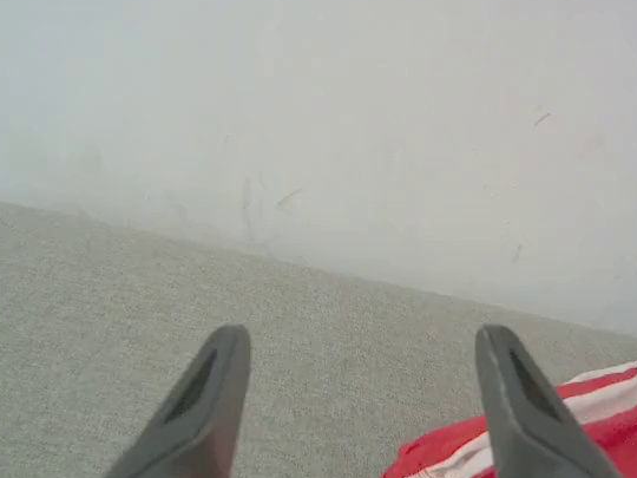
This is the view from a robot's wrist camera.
depth at the spot at pixel 426,286 = 0.59 meters
the spot at pixel 117,290 / the spot at pixel 164,43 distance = 0.25 meters
distance between the spot at pixel 131,63 and the spot at pixel 463,307 = 0.35 meters
nearer the camera, the spot at pixel 131,63 or the spot at pixel 117,290 = the spot at pixel 117,290
the spot at pixel 463,307 depth (from camera) = 0.43 meters
depth at the spot at pixel 164,43 = 0.52 meters
the spot at pixel 405,28 depth (from camera) = 0.49 meters
